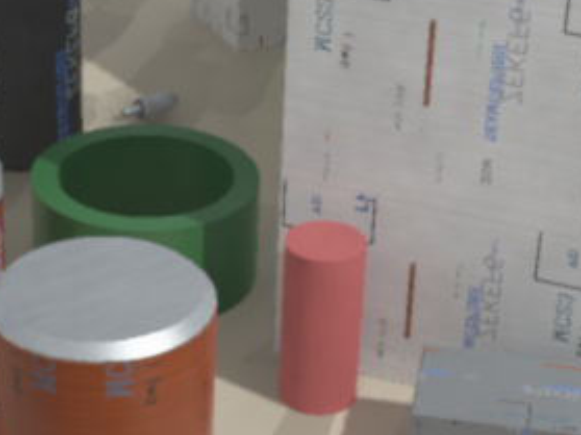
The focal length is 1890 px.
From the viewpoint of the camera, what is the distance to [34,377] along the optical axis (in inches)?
23.47

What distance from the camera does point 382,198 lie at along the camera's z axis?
0.734 meters

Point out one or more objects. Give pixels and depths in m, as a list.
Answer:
- cylinder (321,317): 0.726 m
- box (565,15): 0.672 m

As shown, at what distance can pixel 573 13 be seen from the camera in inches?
26.40

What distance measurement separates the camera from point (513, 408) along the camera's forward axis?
690 mm

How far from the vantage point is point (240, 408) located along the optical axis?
2.465ft

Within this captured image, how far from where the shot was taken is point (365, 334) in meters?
0.766

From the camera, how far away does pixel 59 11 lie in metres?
0.880
